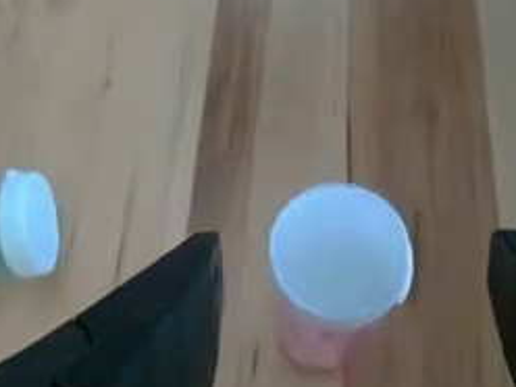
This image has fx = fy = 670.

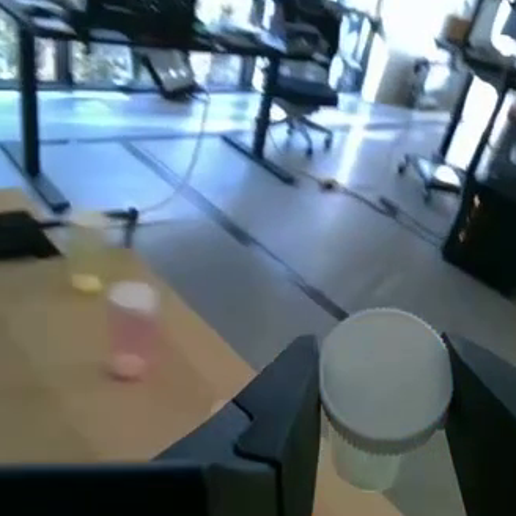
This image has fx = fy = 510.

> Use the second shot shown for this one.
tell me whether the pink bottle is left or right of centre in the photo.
Left.
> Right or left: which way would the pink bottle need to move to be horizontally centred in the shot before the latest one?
Left.
